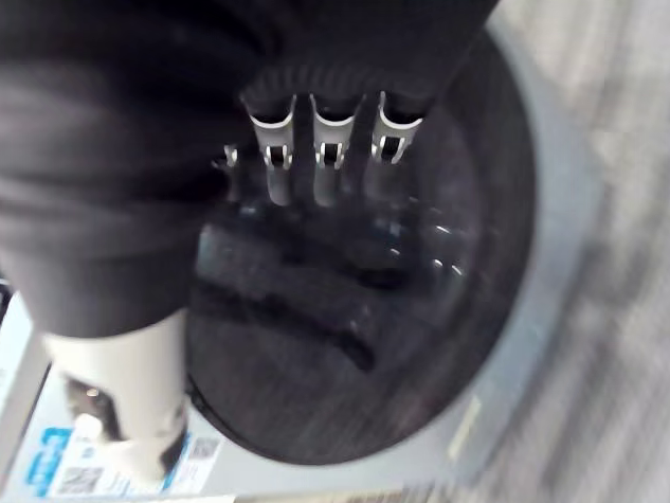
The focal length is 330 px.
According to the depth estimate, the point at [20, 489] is 19.2 centimetres from the camera.
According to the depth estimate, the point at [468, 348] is 35.3 centimetres from the camera.
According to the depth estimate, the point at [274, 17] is 5.3 centimetres from the camera.
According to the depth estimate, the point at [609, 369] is 43.5 centimetres from the camera.
